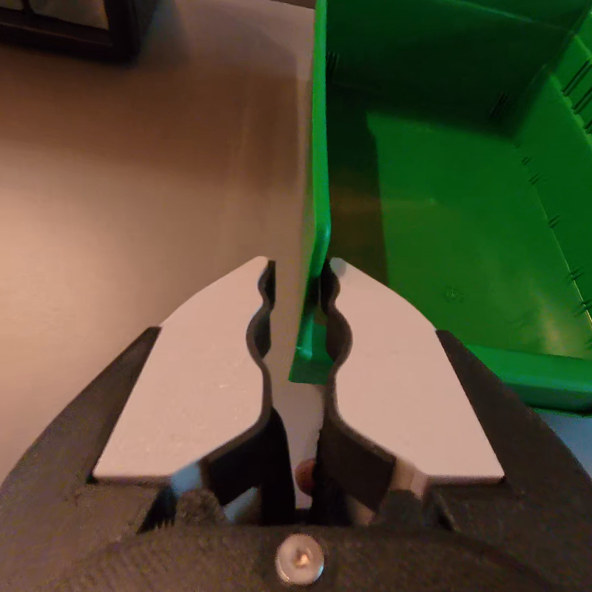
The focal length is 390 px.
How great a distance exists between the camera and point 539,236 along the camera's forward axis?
278 millimetres

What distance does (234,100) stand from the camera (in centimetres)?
30.2

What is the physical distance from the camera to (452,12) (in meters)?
0.29

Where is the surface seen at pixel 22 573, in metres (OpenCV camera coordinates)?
(-0.036, 0.036, 0.053)

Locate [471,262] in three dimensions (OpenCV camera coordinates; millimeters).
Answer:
(115, -22, 253)

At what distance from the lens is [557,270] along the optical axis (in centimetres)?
26.1

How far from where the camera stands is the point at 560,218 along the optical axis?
0.909 feet

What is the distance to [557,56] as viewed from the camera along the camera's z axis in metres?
0.31

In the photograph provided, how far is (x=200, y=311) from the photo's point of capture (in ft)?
0.33

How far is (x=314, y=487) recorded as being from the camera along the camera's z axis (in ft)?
0.55

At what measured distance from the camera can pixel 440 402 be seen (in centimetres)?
7.7
